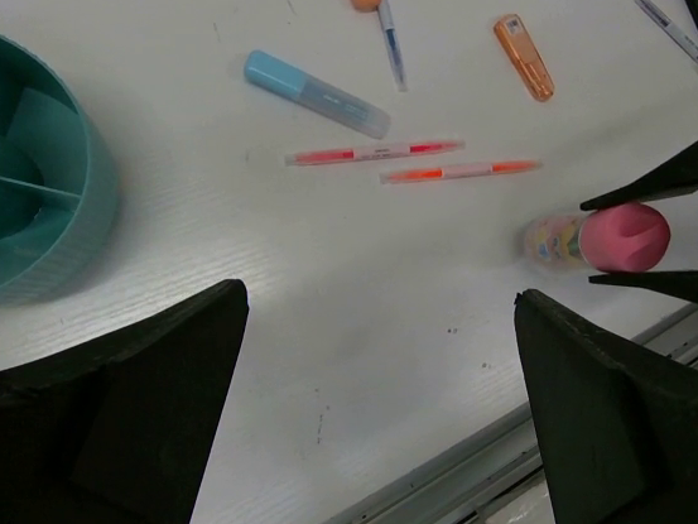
At what distance from the camera does the light blue marker seen at x=269, y=72 appear?
(A) 0.373 m
(B) 0.038 m
(C) 0.174 m
(D) 0.081 m
(A) 0.373 m

How wide does the light blue marker seen at x=269, y=72 measure?
0.024 m

Give me a length estimate for the light blue marker seen at x=269, y=72.
(A) 0.120 m
(B) 0.066 m
(A) 0.120 m

depth of the thin blue pen seen at x=385, y=14
(A) 0.812 m
(B) 0.423 m
(C) 1.557 m
(B) 0.423 m

